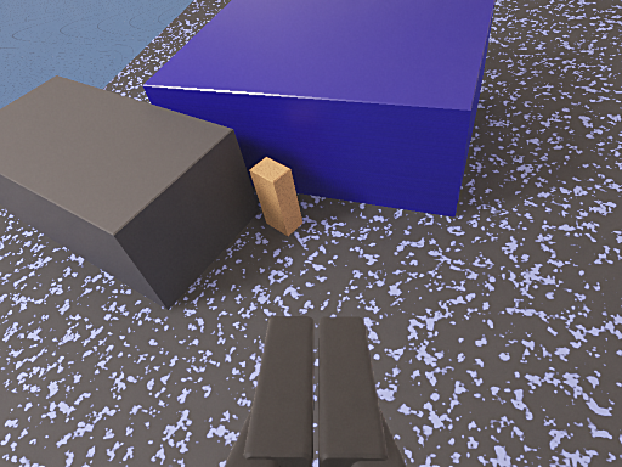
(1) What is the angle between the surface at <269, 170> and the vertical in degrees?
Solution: 89°
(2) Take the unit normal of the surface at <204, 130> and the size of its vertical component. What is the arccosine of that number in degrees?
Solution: 0°
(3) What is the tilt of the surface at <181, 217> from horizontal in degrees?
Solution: 90°
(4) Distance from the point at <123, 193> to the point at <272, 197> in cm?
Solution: 10.0 cm
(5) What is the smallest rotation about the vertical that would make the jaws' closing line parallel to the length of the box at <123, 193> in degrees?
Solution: 33°
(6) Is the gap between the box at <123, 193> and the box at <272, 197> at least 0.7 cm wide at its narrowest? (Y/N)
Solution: Y
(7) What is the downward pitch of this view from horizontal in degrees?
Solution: 48°
